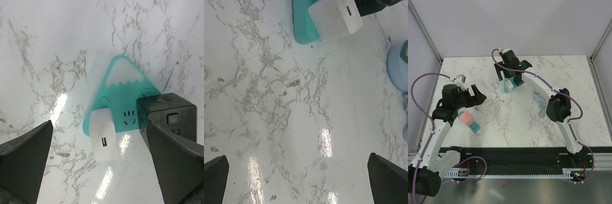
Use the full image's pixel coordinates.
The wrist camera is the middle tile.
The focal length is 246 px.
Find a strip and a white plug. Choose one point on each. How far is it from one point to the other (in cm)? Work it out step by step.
Strip: at (306, 18), depth ≈ 33.8 cm
White plug: at (333, 13), depth ≈ 31.7 cm
Offset across the image ≈ 3.5 cm
Depth offset = 33.8 − 31.7 = 2.1 cm
Straight-line distance = √(offset across the image² + depth offset²) = √(3.5² + 2.1²) = 4.1 cm
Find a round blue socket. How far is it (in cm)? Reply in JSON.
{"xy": [402, 64], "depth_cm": 44.2}
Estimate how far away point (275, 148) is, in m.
0.346
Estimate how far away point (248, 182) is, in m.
0.324
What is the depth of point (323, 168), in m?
0.382
